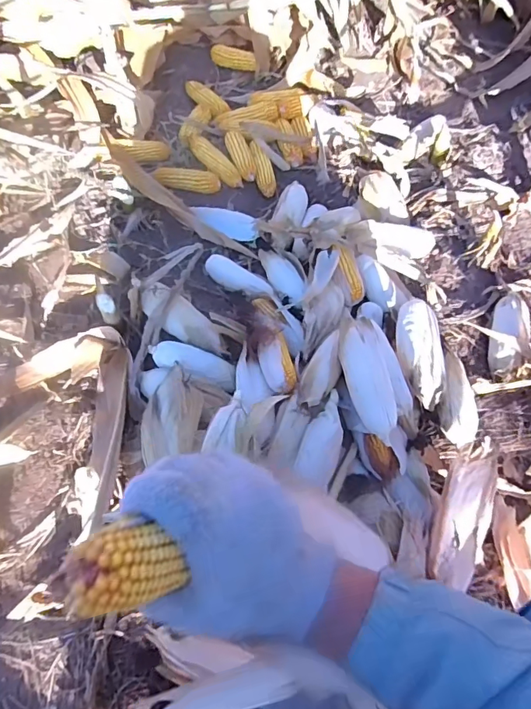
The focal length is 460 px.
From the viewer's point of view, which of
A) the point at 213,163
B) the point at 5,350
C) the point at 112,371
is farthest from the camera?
the point at 213,163

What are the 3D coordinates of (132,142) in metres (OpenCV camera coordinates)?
(-0.339, -0.540, 1.173)

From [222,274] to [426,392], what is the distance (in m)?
0.484

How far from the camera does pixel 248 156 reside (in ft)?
3.926

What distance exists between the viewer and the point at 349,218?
1036mm

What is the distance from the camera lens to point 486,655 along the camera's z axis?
0.890 ft

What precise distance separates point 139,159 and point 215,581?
111.7 centimetres

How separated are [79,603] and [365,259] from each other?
0.898 metres

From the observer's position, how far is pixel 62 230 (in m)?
1.026

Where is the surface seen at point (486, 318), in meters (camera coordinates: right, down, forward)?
(0.466, -0.076, 0.974)

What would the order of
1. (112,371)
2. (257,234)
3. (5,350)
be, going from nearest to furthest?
(112,371) → (5,350) → (257,234)

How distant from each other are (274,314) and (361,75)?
1000 mm

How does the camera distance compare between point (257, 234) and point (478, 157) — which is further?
point (478, 157)

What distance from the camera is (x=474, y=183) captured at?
116.4cm

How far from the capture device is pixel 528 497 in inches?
31.86

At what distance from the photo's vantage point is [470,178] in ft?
3.854

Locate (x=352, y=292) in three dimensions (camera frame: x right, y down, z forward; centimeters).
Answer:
(18.2, -13.0, 96.6)

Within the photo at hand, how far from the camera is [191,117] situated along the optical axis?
1.240 m

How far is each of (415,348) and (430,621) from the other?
2.006ft

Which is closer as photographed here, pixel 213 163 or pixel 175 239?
pixel 175 239

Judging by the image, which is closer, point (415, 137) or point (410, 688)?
point (410, 688)

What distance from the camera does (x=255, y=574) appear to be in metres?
0.287

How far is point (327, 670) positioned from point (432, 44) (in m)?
1.745
